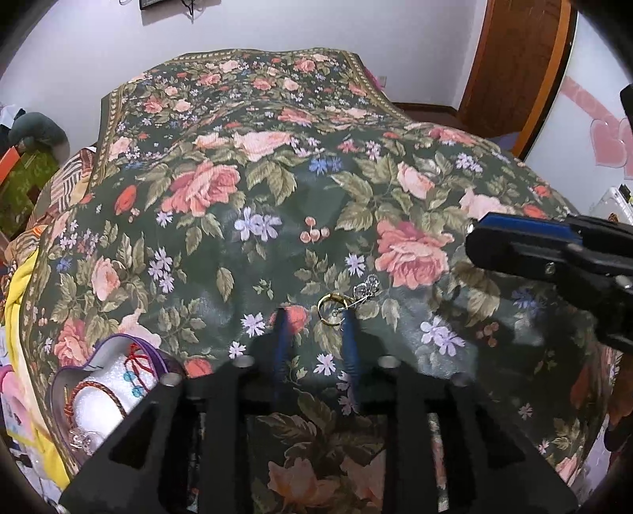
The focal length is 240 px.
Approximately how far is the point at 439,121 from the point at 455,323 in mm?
2134

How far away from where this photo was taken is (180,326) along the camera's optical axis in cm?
12.9

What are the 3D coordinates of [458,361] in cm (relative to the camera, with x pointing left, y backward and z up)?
(-8.3, -11.6, -6.3)

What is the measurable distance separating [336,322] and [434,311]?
6.2cm

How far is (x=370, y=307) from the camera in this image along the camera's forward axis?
0.145m

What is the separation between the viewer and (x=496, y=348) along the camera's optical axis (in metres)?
0.107

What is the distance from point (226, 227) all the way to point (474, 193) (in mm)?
185

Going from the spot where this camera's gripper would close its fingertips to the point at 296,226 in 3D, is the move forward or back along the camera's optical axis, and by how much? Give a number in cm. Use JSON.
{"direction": "forward", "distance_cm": 2.3}

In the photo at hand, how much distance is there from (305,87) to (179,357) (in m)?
0.603

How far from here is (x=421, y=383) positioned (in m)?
0.065

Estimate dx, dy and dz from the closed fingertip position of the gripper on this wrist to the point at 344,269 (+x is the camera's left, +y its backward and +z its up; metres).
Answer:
(-0.017, -0.025, 0.025)

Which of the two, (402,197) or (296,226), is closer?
(296,226)

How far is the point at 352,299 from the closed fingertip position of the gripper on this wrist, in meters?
0.029

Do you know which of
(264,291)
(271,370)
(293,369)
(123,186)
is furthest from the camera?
(123,186)

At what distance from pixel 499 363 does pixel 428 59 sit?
2.090m

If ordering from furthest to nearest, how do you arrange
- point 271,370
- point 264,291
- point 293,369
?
point 264,291, point 293,369, point 271,370

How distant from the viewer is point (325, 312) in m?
0.144

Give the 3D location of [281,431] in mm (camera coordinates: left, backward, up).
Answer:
(19, -101, -92)

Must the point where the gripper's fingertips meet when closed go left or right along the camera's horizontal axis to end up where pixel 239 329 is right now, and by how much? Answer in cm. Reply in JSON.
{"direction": "left", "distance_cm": 4.6}

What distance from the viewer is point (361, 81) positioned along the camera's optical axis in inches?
22.43

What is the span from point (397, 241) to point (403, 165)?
7.1 cm

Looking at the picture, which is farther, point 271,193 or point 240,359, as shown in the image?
point 271,193

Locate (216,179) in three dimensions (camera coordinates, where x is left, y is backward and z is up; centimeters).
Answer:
(7.6, -16.5, 5.6)

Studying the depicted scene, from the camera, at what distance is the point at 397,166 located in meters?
0.185

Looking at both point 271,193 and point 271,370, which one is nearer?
point 271,370

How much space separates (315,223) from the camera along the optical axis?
0.517 ft

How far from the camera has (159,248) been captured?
0.141 m
